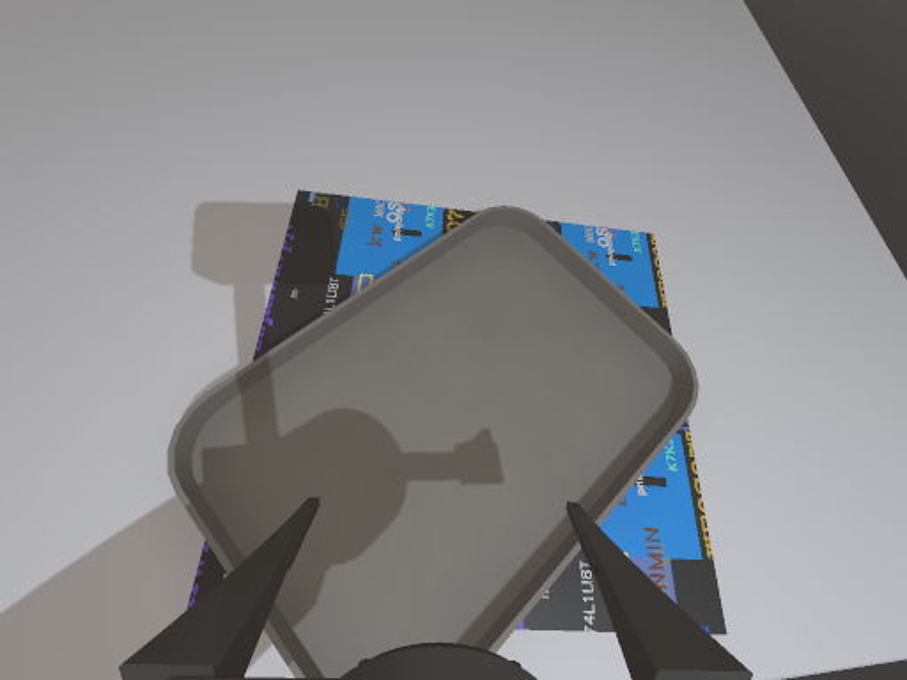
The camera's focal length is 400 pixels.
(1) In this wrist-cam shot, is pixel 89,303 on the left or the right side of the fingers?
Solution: Pixel 89,303? left.
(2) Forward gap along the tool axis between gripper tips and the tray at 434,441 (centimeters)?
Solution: 9.3 centimeters or so.
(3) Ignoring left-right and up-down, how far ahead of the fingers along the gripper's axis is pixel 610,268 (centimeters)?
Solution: Pixel 610,268 is 20.5 centimeters ahead.
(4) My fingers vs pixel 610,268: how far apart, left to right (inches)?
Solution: That's 5.7 inches to the right.
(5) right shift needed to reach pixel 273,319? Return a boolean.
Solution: false
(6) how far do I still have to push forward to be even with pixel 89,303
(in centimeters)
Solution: Roughly 13.4 centimeters ahead of the tips.
